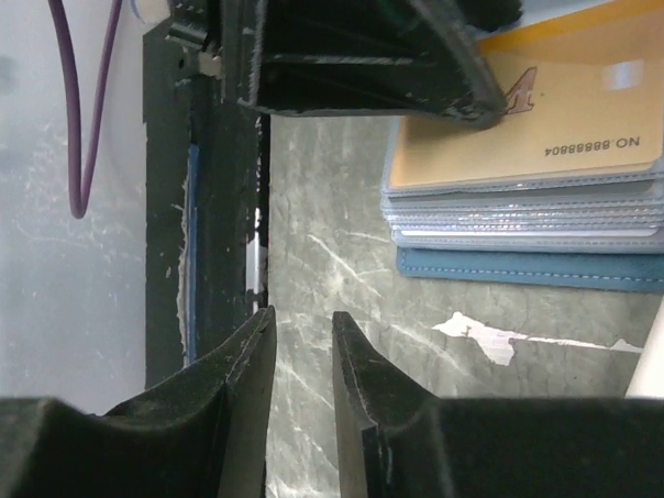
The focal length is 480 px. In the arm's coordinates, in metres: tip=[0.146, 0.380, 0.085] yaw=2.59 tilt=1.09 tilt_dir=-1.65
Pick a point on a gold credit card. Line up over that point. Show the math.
Gold credit card: at (577, 65)
Where the gripper would land: (421, 310)
Offset right in the image ≈ 0.068 m
Offset up in the image ≈ 0.079 m
Image right, in the arm's axes = (cos(yaw), sin(yaw)) = (cos(2.59), sin(2.59)) = (-0.852, 0.524)
Image up, in the arm's axes = (-sin(yaw), cos(yaw)) = (-0.524, -0.852)
Move = offset right × image right + offset up × image up = 0.068 × (-0.852, 0.524) + 0.079 × (-0.524, -0.852) = (-0.099, -0.032) m
New position = tip + move = (0.146, 0.380) + (-0.099, -0.032) = (0.047, 0.348) m
Distance to move = √((-0.099)² + (-0.032)²) = 0.104 m
Lined up before the move (within 0.02 m)? 0.104 ≥ 0.02, so no
